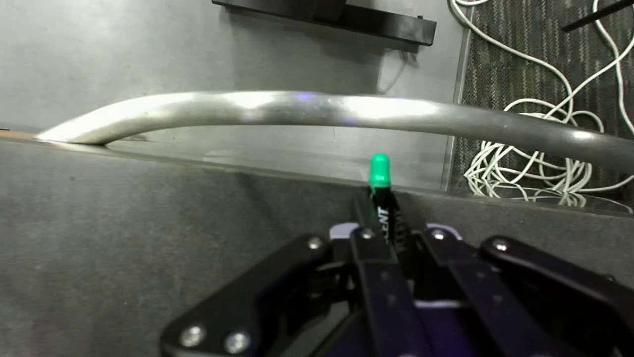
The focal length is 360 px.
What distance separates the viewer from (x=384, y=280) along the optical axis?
0.094m

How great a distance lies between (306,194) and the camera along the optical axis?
0.556 ft

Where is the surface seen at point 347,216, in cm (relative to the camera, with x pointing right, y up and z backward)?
(1.4, -1.8, -17.1)

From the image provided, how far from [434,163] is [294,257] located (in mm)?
1016

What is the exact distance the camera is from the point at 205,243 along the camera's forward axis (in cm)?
16.8

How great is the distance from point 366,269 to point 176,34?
1.048m

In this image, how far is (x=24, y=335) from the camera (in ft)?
0.543

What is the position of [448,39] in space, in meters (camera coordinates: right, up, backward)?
(0.377, 0.401, -1.049)

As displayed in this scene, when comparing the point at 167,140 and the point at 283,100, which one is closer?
the point at 283,100

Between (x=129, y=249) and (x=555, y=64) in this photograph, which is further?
(x=555, y=64)

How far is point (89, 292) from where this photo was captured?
166mm

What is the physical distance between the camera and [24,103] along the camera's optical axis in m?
0.969

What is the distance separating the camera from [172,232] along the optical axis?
0.546ft

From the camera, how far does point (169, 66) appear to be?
0.985m

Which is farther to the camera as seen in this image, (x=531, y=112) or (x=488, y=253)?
(x=531, y=112)

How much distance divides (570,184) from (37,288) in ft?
3.981

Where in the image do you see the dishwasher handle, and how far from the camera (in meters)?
(317, 108), 0.246 meters

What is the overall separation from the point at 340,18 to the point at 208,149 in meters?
0.507
